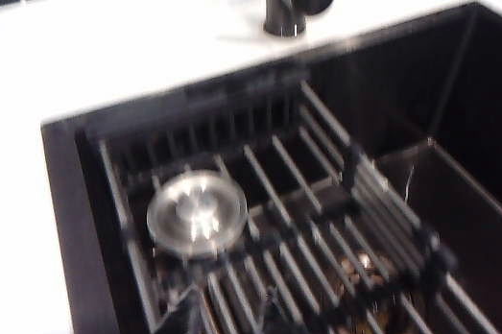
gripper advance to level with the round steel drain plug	23.0 centimeters
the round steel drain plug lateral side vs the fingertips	left
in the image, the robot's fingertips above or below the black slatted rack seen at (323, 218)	below
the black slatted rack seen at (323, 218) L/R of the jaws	right
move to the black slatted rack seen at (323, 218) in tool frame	5.1 centimeters right, 17.7 centimeters down, 23.8 centimeters forward
